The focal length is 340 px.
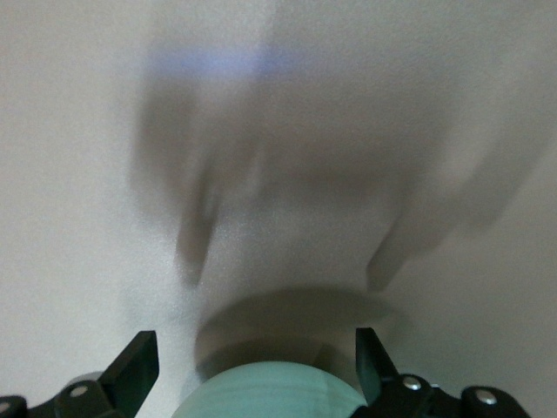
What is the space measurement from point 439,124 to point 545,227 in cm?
7.1

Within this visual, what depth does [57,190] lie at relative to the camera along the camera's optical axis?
14.4 centimetres

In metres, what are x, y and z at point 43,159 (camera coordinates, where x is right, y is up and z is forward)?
(-0.098, 0.021, 0.137)

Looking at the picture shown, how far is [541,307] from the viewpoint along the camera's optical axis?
0.17 meters

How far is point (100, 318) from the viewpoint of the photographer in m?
0.18

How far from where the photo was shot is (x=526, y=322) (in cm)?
17.2

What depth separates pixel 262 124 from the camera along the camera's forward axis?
0.421 feet

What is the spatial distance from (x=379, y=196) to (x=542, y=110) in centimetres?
6.5

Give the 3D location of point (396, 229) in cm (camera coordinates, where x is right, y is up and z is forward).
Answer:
(5.1, -0.8, 14.8)

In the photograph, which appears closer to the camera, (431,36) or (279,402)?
(431,36)

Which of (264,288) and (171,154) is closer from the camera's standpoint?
(171,154)

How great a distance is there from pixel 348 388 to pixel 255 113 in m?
0.14

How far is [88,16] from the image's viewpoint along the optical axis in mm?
111

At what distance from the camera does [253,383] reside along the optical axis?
15.4 cm

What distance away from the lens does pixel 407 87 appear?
0.392 feet

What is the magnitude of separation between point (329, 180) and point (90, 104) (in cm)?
9.6

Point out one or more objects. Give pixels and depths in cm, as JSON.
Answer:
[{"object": "green bowl", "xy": [270, 392], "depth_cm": 14.8}]

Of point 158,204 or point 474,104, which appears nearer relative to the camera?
point 474,104
